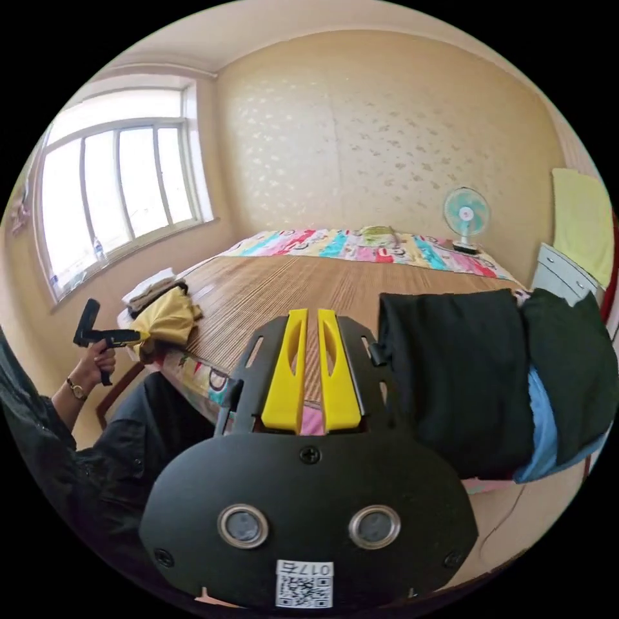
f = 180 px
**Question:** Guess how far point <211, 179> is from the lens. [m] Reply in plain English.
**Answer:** Around 1.70m.

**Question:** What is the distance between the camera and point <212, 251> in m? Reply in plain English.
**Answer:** 2.01m.

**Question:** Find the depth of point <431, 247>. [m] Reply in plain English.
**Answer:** 1.23m from the camera.

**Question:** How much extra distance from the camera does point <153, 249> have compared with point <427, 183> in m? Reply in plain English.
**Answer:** 0.19m, approximately.

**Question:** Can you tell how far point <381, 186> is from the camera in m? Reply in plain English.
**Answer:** I'd say 1.38m.

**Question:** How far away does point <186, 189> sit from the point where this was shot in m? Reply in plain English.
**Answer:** Looks like 1.62m.

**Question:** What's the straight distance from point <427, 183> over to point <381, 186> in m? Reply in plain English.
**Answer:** I get 0.45m.

